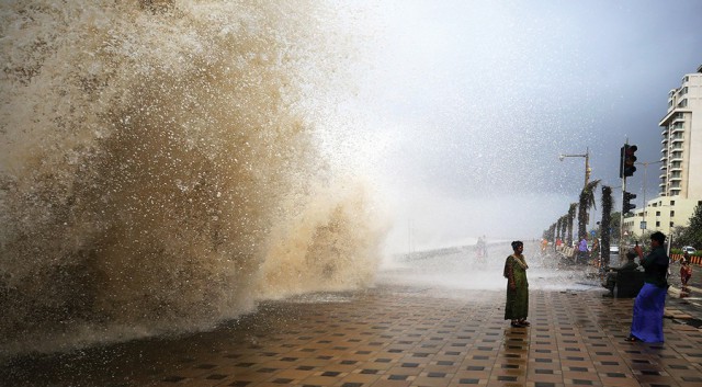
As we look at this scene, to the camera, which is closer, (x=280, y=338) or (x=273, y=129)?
(x=280, y=338)

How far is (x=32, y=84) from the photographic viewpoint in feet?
29.2

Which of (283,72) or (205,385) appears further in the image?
(283,72)

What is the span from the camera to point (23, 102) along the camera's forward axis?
8781 mm

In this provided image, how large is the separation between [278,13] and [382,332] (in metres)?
6.70

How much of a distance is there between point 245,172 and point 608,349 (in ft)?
21.8

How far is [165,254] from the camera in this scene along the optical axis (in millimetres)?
9570

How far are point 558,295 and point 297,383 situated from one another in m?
10.7

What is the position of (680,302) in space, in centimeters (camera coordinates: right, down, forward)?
(781, 257, 1367)

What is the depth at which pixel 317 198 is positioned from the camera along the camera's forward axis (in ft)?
61.4

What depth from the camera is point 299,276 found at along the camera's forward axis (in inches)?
662

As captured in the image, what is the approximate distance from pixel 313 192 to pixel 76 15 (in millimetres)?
10192

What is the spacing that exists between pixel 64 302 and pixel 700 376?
8.42 metres

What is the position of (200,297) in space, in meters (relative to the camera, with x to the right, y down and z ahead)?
(-2.58, 1.78, 9.88)

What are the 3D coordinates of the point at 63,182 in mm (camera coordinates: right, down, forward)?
(-4360, -166, 8742)

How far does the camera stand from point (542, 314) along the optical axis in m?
11.2

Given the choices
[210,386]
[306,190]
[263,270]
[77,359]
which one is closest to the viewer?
[210,386]

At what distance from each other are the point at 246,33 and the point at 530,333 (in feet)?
23.9

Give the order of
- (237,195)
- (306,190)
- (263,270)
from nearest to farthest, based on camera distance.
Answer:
(237,195) → (263,270) → (306,190)

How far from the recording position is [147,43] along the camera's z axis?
966cm

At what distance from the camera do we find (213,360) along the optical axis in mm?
6977

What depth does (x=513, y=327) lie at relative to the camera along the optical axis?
9.52 metres

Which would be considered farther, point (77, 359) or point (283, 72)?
point (283, 72)
